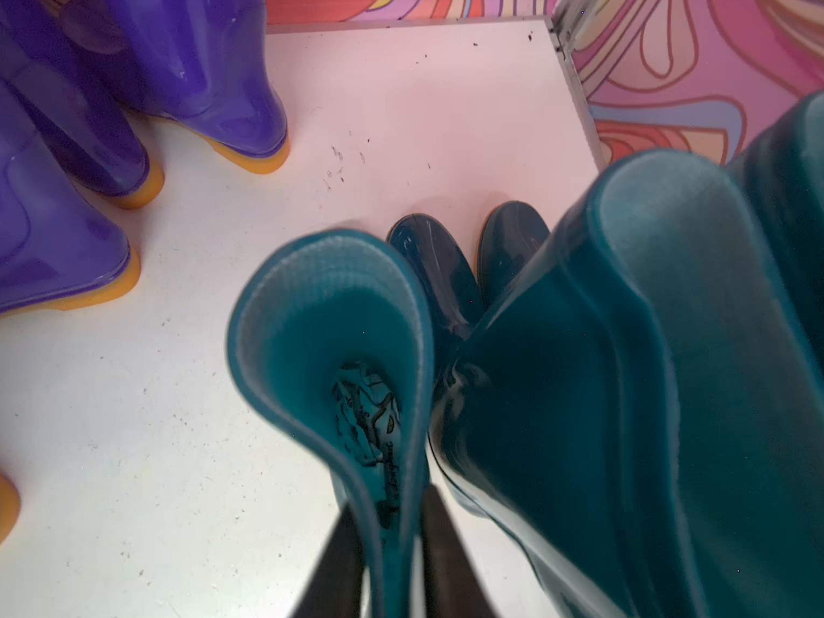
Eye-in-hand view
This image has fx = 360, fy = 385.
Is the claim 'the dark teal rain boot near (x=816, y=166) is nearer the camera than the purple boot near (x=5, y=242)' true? Yes
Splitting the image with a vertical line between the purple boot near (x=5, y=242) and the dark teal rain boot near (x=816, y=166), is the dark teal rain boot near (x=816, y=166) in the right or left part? Right
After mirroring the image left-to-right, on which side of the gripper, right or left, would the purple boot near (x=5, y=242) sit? Right
